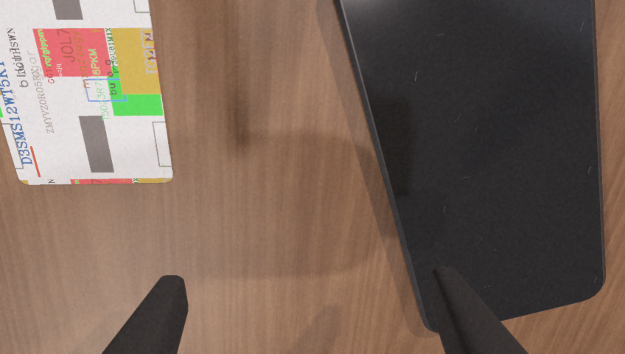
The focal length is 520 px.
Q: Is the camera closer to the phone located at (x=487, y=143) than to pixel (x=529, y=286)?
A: yes
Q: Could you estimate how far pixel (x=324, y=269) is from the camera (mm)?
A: About 209 millimeters.
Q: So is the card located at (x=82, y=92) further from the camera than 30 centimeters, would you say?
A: no
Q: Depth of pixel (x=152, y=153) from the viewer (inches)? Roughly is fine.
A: It's roughly 7 inches from the lens.
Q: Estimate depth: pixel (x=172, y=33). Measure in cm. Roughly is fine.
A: The camera is 16 centimeters from pixel (x=172, y=33).
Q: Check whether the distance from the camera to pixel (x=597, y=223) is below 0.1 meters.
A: no
